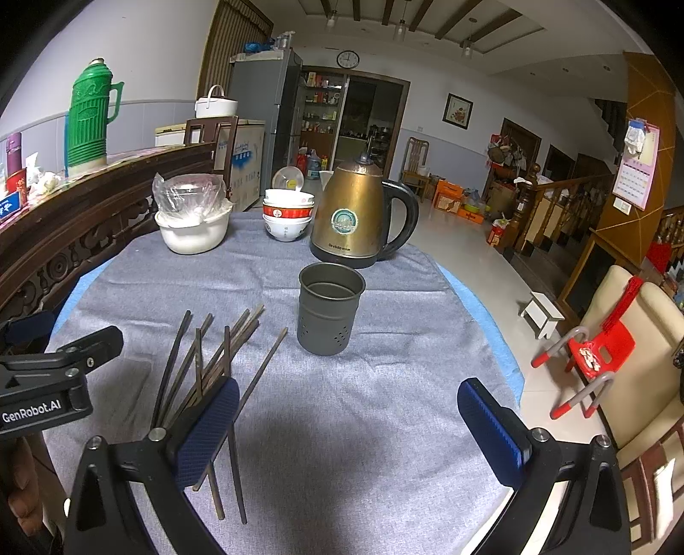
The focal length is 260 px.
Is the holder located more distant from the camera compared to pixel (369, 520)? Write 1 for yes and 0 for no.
1
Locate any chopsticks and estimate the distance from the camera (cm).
(214, 363), 30 centimetres
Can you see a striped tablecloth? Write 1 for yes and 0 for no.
0
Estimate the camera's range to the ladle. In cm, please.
The camera can't see the ladle from here.
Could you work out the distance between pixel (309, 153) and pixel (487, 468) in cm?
A string stretched from pixel (309, 153) to pixel (487, 468) would measure 453 centimetres.
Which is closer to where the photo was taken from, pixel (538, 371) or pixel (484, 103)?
Comparing how far pixel (538, 371) and pixel (484, 103) are from the camera, the nearer is pixel (538, 371).
